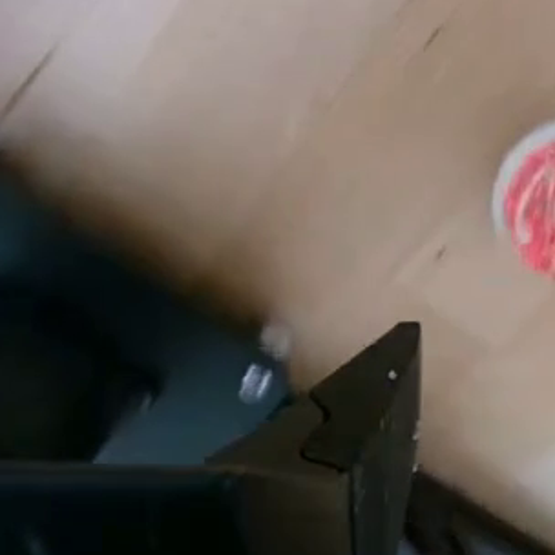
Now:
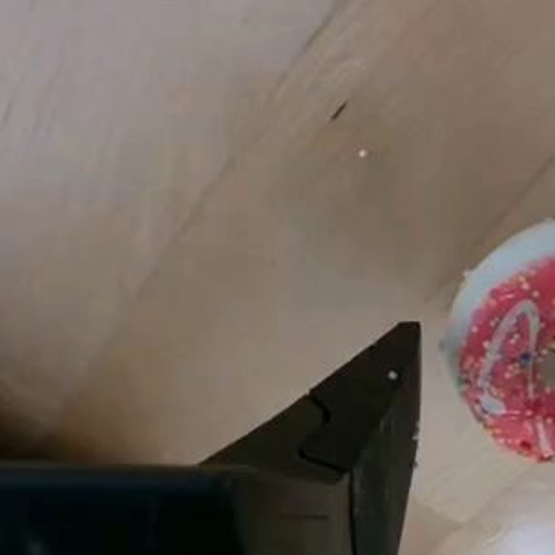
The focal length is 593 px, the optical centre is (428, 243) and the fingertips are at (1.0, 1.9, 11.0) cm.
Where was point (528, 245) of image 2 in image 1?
[551, 130]
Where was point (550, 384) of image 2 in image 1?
out of view
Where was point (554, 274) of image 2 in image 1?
out of view
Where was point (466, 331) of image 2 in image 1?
[509, 183]
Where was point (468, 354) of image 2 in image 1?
[509, 199]
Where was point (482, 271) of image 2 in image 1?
[522, 142]
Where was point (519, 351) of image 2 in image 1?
[541, 198]
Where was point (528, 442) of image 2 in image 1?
[546, 263]
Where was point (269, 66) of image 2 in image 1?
[386, 9]
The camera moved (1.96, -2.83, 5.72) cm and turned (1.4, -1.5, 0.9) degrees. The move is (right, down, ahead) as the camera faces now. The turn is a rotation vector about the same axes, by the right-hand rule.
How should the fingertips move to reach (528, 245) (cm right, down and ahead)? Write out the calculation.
Same point in image 1: (551, 130)
Lens distortion: small
Corrected for the turn = (551, 130) rotated by (-1.4, 1.5, -0.9) degrees = (565, 142)
Parallax in y = 142 - 245 = -103 px
Pixels from centre = 142 - 243 = -101 px
Depth = (focal length * move down - pixels from centre * move ahead) / parallax = (593 * (-2.83) - (-101) * 5.72) / (-103) = (-1678.19 - (-577.72)) / (-103) = -1100.47 / (-103) = 10.7 cm
Right of the camera = (x - centre x) * depth / focal length = (528 - 428) * 10.7 / 593 = 1.8 cm
Down from the camera = (y - centre y) * depth / focal length = (245 - 243) * 10.7 / 593 = 0.0 cm
From the fingertips = (right, down, depth) - fingertips = (1.8, 0.0, 10.7) - (1.0, 1.9, 11.0) = (0.8, -1.9, -0.3) cm
Would closing now pinch that exact spot? no
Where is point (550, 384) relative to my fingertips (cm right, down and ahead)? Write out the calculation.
Same point in image 1: out of view, so can't triangulate
Depth ~ 10.6 cm
Right of the camera = (x - centre x) * depth / focal length = (550 - 428) * 10.6 / 593 = 2.2 cm
Down from the camera = (y - centre y) * depth / focal length = (384 - 243) * 10.6 / 593 = 2.5 cm
From the fingertips = (right, down, depth) - fingertips = (2.2, 2.5, 10.6) - (1.0, 1.9, 11.0) = (1.2, 0.6, -0.4) cm
Would closing now pinch that exact spot? yes
